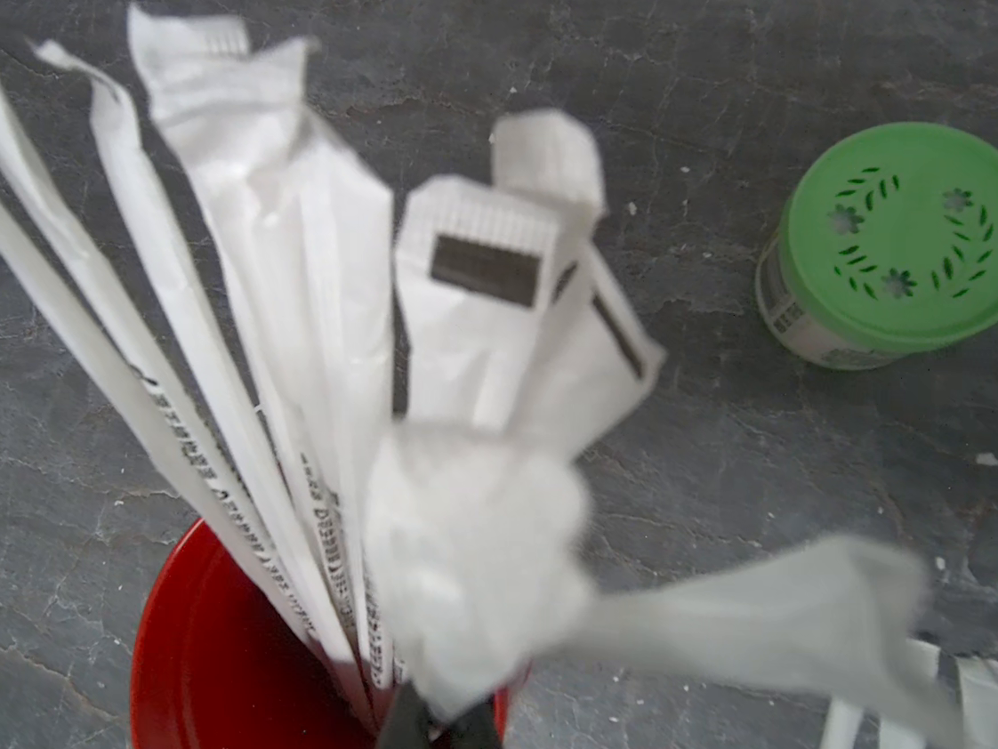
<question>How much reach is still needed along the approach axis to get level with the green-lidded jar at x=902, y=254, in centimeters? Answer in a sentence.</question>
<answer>In the pointing direction, the distance still to close between the jaws and the green-lidded jar at x=902, y=254 is 11.9cm.</answer>
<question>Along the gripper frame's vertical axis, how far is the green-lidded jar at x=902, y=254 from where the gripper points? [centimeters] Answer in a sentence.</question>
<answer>The gripper's vertical error to the green-lidded jar at x=902, y=254, expressed in its own frame, is 3.5cm up.</answer>
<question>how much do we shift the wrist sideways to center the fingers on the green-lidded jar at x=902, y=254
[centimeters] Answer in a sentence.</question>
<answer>In the left-right direction, the green-lidded jar at x=902, y=254 is displaced from the claw by 14.0cm to the right.</answer>
